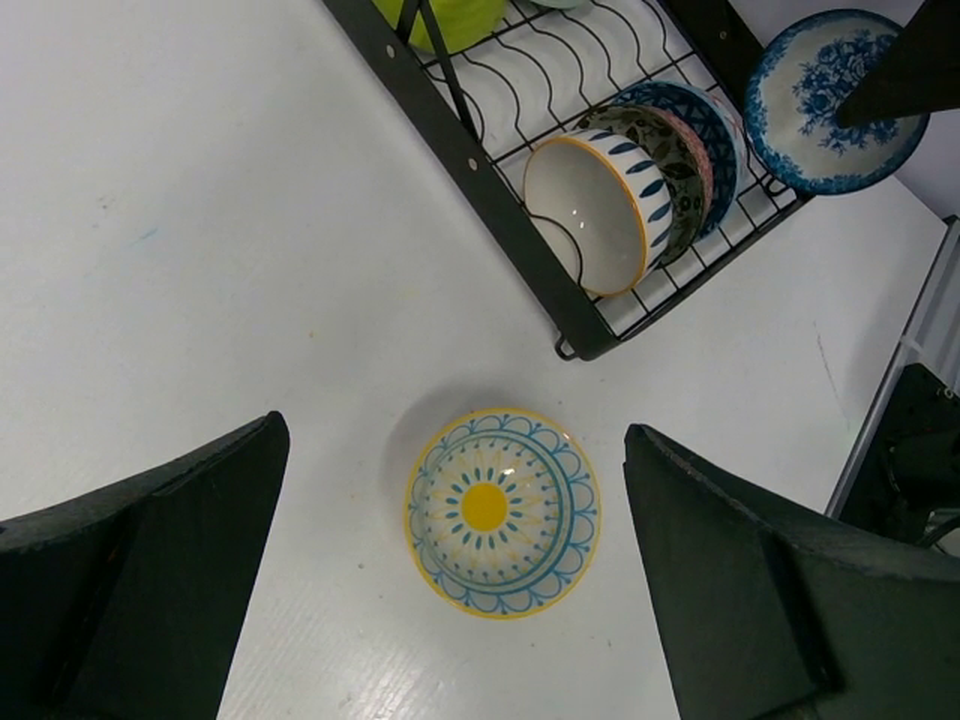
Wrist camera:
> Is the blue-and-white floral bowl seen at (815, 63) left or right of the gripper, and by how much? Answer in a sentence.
The sideways correction needed to align the end effector with the blue-and-white floral bowl seen at (815, 63) is 8.9 in to the right.
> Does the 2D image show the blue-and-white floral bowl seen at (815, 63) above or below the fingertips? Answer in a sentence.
In the 2D image, the blue-and-white floral bowl seen at (815, 63) is above the fingertips.
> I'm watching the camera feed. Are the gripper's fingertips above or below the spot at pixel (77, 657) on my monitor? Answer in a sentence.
In the picture, the gripper's fingertips are above the spot at pixel (77, 657).
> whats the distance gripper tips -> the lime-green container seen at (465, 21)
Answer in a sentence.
From the fingertips, the distance to the lime-green container comes to 15.0 in.
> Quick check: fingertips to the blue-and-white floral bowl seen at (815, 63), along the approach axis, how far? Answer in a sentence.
Counting only the direction the gripper points, the blue-and-white floral bowl seen at (815, 63) is ahead of the jaw tips by 12.6 in.
